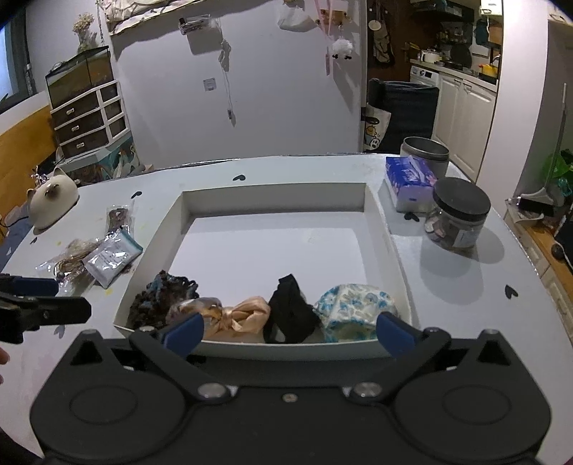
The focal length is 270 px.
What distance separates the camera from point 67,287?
33.2 centimetres

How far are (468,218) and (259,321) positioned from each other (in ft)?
1.02

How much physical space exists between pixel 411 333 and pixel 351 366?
0.18 metres

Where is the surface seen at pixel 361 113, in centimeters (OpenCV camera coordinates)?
(32.5, -63.8, 111.1)

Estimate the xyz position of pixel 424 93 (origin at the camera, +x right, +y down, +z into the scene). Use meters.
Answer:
(0.652, -0.765, 1.029)

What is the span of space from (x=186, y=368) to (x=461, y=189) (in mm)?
428

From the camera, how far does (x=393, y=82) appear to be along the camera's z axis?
1.05m

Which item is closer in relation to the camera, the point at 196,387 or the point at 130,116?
the point at 196,387

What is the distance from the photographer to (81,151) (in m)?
0.92

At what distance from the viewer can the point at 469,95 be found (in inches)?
58.63

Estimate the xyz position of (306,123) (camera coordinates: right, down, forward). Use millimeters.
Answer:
(66, -579, 1140)

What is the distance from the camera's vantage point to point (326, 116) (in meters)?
1.11

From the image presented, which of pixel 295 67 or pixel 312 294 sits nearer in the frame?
pixel 312 294

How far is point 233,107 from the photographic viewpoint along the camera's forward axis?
1.08 m

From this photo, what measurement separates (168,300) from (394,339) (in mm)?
252

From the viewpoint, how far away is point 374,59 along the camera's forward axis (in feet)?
8.07

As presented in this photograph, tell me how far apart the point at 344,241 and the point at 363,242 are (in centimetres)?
2.8

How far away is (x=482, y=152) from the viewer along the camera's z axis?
1.52 metres

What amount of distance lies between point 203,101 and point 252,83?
0.803ft

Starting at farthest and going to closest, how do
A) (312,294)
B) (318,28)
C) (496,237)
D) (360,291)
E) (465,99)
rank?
(465,99), (318,28), (496,237), (312,294), (360,291)

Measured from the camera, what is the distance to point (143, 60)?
0.86m

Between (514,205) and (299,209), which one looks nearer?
(299,209)

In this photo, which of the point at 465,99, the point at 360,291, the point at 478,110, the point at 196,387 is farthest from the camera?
the point at 465,99
